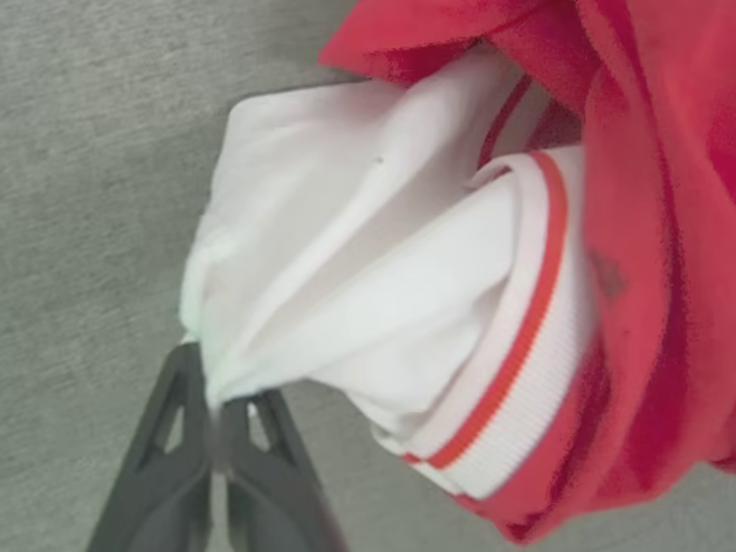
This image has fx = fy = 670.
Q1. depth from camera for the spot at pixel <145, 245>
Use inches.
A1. 6.2in

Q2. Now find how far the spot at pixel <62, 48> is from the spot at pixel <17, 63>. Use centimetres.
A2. 1.2cm

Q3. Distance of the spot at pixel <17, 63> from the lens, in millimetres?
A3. 147mm

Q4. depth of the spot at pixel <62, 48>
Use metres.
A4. 0.150m

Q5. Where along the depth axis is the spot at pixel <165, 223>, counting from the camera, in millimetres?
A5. 159mm

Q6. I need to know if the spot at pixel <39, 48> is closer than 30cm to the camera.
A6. Yes

